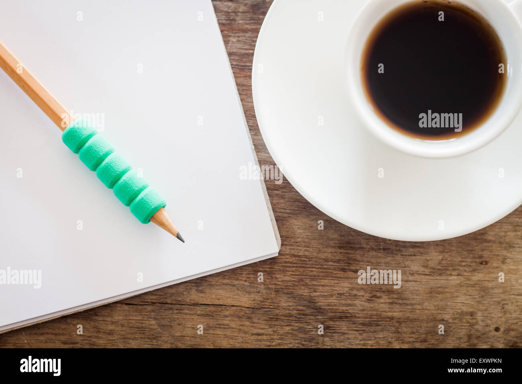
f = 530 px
Prompt: Need to know how long the green foam pencil grip is before moving on.
[A] 4 centimetres [B] 7 centimetres
Response: [A]

